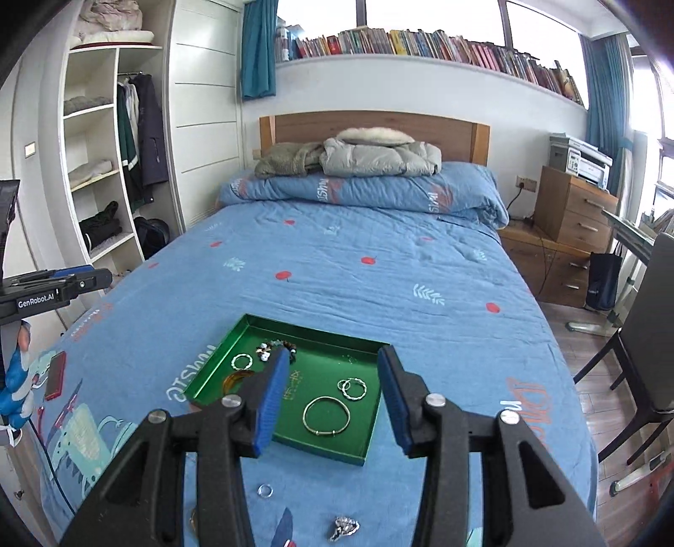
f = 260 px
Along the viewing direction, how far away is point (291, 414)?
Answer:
14.2 inches.
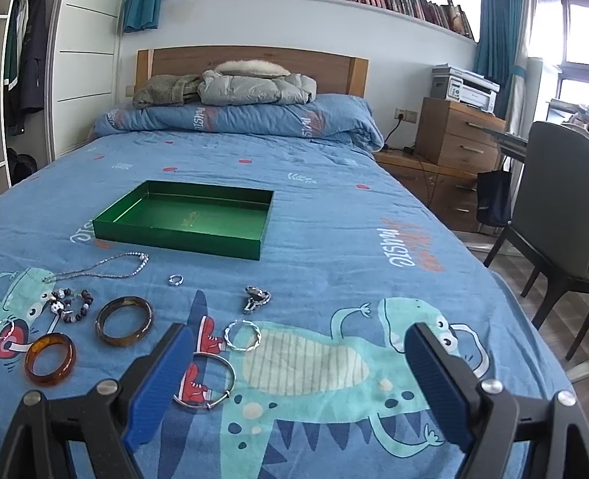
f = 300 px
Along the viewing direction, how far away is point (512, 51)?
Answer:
54.5 inches.
